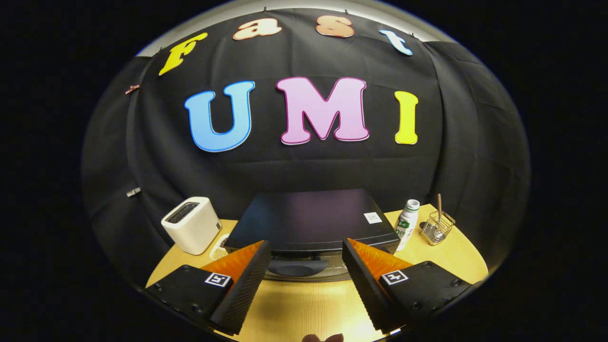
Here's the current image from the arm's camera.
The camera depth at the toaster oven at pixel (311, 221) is 30 cm.
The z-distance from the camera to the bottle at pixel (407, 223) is 33 cm.
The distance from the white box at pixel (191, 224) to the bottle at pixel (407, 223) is 61 cm.
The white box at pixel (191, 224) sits 35 cm from the camera.
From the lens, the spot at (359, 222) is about 28 cm away.
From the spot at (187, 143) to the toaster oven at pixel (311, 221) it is 66 cm.
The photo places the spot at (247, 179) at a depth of 62 cm.
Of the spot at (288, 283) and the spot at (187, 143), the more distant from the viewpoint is the spot at (187, 143).
